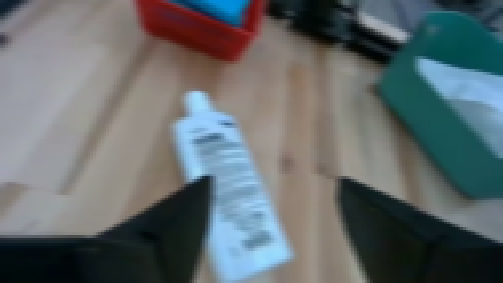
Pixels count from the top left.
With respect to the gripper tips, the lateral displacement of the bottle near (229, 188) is 1.2 inches to the left.
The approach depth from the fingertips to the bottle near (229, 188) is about 3.6 inches.
